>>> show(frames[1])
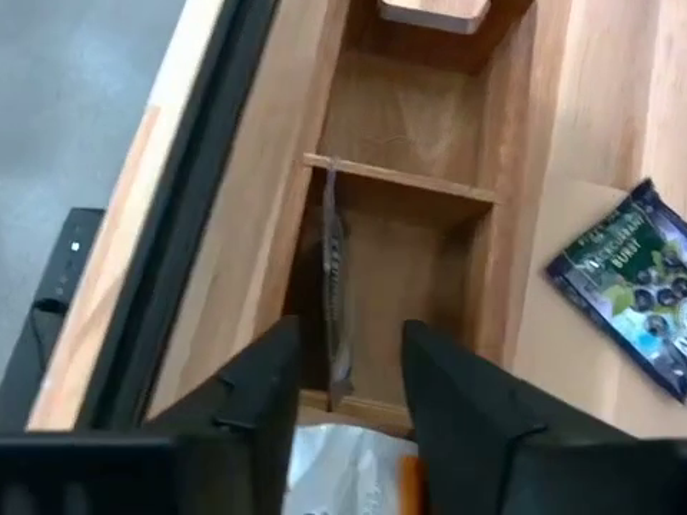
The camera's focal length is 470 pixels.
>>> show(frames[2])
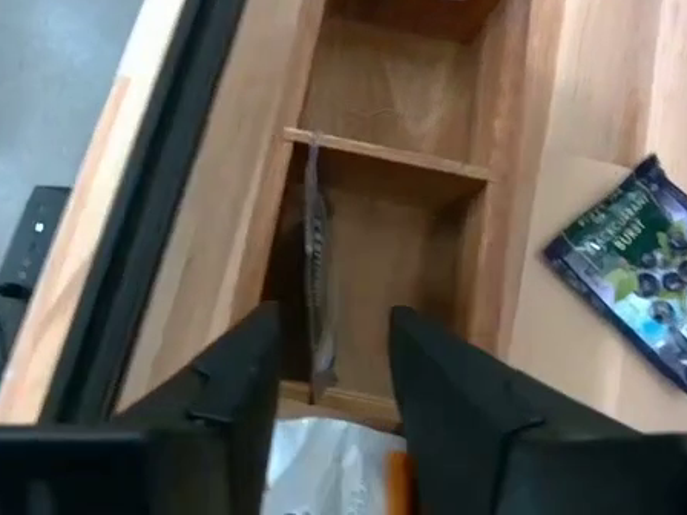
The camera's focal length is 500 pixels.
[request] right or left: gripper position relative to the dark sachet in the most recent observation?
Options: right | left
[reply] left
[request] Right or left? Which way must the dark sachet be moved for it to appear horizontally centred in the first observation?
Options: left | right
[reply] left
